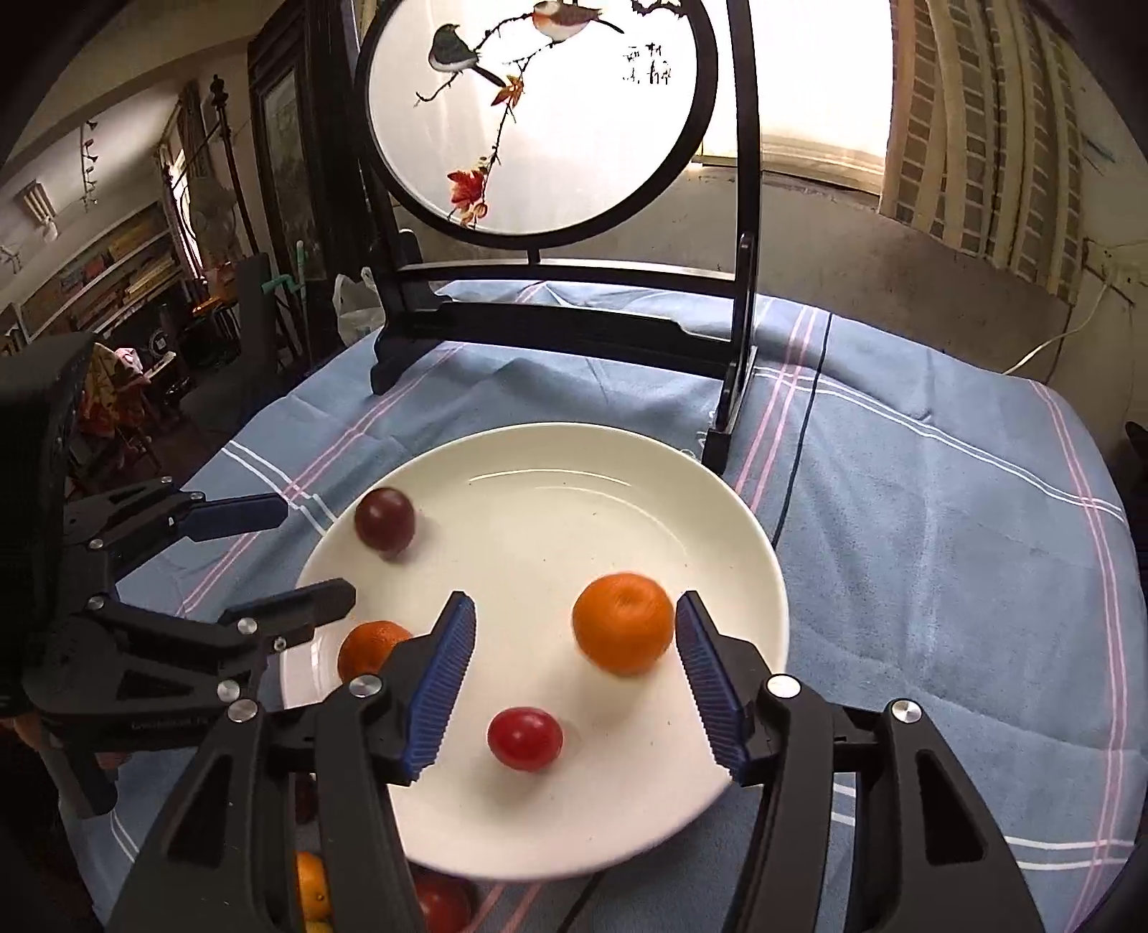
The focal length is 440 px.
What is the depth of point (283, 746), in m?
0.06
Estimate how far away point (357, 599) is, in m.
0.23
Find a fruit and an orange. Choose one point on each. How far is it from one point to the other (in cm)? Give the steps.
Fruit: pixel (384, 513), depth ≈ 23.5 cm
Orange: pixel (623, 616), depth ≈ 17.7 cm
Gap across the image ≈ 13.4 cm
Depth gap = 23.5 − 17.7 = 5.8 cm
Straight-line distance = √(gap across the image² + depth gap²) = √(13.4² + 5.8²) = 14.6 cm
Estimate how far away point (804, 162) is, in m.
0.62
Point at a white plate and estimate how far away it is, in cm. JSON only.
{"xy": [528, 513], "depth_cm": 27.1}
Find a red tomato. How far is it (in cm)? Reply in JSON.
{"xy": [524, 736], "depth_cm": 15.3}
